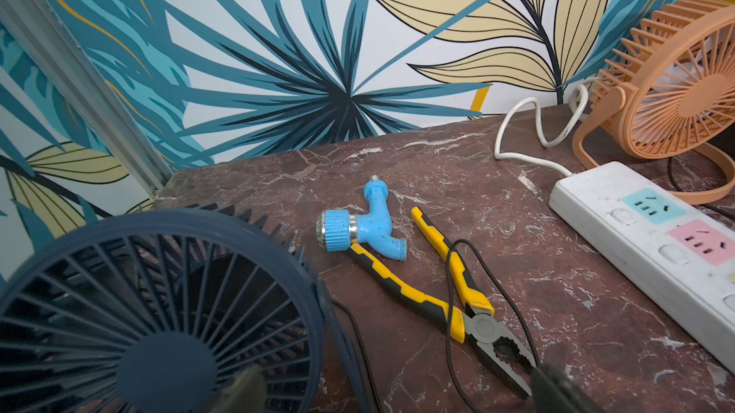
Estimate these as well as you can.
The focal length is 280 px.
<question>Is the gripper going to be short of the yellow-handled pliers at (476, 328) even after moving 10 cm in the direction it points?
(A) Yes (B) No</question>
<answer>B</answer>
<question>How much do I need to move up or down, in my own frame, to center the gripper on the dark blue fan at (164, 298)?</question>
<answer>up by 0.5 cm</answer>
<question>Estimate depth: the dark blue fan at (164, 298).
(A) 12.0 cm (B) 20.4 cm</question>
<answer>A</answer>
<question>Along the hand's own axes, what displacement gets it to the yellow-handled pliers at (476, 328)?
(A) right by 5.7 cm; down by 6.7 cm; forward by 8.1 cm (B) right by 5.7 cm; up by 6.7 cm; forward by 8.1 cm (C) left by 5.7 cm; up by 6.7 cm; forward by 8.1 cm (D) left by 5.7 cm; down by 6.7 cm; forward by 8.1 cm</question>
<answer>A</answer>
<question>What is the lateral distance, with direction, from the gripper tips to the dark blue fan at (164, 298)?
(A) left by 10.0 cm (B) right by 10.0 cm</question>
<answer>A</answer>
